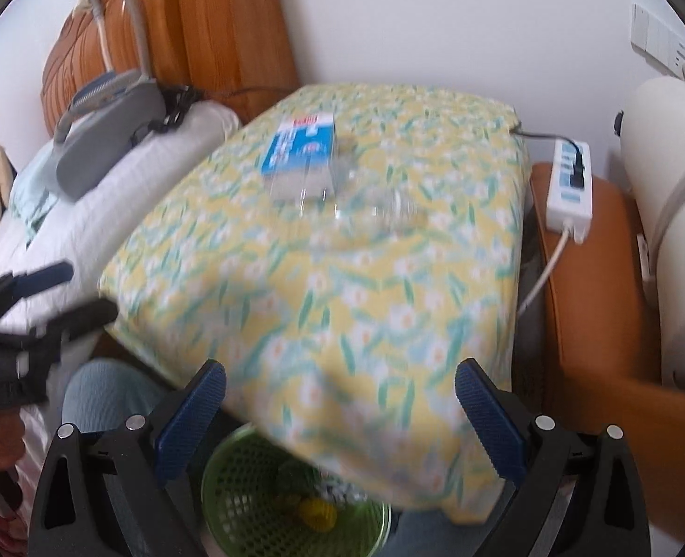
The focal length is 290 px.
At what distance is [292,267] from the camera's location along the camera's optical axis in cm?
22.1

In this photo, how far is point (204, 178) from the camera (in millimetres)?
324

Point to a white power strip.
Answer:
[569, 185]

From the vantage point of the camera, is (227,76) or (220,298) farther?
(227,76)

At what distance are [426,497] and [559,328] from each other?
0.644 feet

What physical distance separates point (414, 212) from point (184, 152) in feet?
1.141

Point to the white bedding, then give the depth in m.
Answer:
(107, 209), 0.278 m

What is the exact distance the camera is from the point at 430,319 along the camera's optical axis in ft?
0.591

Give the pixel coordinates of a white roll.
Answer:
(667, 162)

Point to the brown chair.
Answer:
[588,302]

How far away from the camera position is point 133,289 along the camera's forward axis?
0.233m

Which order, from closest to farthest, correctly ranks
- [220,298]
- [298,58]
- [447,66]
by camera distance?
[220,298] → [447,66] → [298,58]

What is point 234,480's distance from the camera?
14.31 inches

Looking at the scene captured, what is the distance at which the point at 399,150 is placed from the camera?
0.972ft

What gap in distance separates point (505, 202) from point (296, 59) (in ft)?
1.697

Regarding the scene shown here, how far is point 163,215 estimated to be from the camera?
293mm

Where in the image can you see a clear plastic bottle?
(378, 204)

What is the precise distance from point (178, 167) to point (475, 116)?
434 millimetres

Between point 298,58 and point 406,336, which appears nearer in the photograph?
point 406,336

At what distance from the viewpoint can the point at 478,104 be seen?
355 mm

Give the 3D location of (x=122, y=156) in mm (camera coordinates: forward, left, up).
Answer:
(352, 374, 212)

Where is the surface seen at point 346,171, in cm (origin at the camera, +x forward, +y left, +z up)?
(28.4, -0.4, 11.0)
